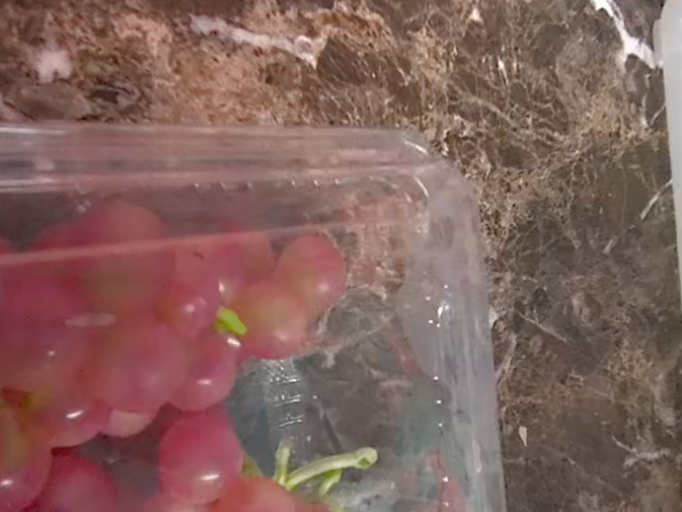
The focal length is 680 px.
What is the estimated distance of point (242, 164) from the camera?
20.6 cm

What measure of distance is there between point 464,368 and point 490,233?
2.05 inches

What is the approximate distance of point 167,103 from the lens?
0.637 feet

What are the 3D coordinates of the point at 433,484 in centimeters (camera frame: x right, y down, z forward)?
(3.4, 7.9, 24.1)

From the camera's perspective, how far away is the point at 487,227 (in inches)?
10.61

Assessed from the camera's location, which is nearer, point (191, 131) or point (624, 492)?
point (191, 131)

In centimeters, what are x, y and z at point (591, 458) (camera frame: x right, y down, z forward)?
(11.7, 8.9, 30.2)

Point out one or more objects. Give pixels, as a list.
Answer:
- clear container (450,342)

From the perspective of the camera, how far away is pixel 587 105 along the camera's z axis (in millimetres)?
319

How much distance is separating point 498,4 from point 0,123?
0.193m

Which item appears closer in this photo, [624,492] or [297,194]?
[297,194]

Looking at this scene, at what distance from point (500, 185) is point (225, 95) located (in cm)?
12.2

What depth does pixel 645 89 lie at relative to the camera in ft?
1.156

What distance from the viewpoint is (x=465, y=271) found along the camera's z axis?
10.24 inches

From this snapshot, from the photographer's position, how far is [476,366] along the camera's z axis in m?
0.260

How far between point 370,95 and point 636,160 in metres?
0.175

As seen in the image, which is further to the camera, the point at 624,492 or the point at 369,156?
the point at 624,492

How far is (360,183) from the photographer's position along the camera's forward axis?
0.232m
